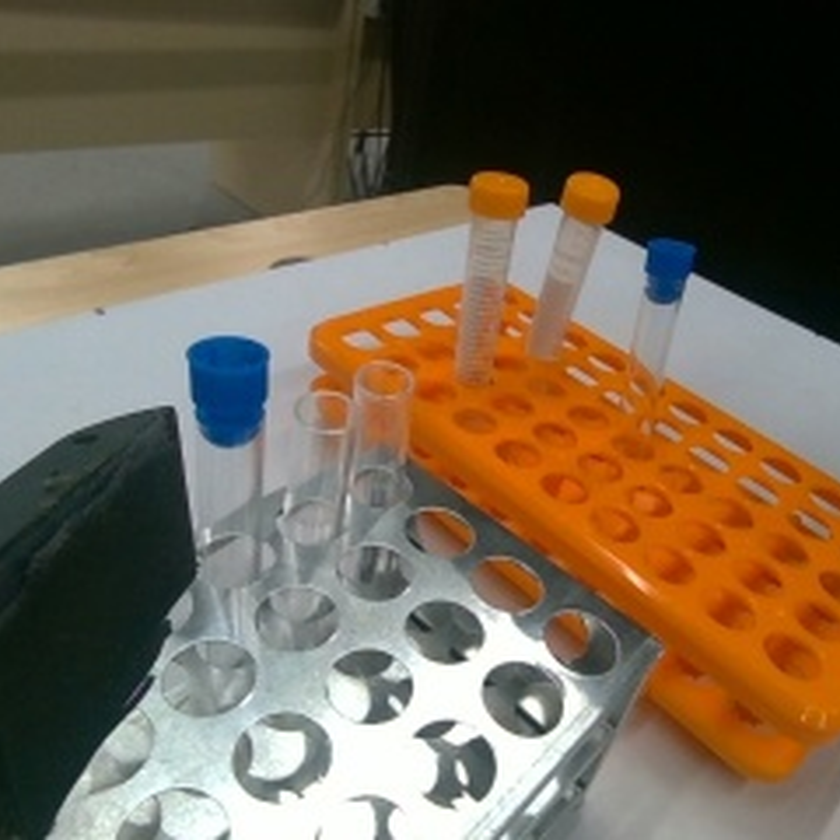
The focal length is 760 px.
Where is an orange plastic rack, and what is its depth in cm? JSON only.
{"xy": [747, 558], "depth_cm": 25.9}
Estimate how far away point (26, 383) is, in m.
0.332
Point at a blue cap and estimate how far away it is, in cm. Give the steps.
Pixel: (229, 358)
Endpoints: (227, 337), (227, 446)
Size in the image = 446 - 337 = 109 px
True size ≈ 2.3 cm
Depth = focal length · true size / size in the image = 760 · 2.3 / 109 = 16.0 cm
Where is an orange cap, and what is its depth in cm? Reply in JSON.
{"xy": [495, 187], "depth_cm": 26.9}
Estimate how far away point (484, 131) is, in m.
1.451
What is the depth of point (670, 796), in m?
0.236
